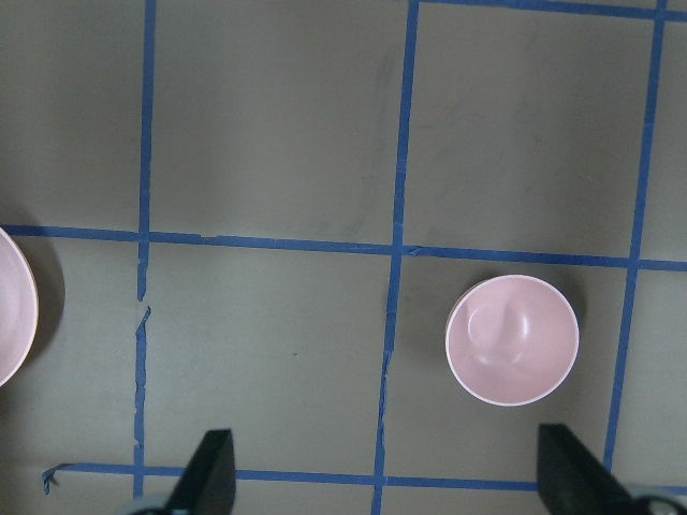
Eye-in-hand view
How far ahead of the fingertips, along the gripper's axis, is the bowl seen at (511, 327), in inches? 13.1in or so.
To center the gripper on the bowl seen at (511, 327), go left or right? Right, that's it.
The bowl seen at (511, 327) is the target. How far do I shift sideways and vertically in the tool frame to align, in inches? Move the gripper 5.9in right and 1.8in down.
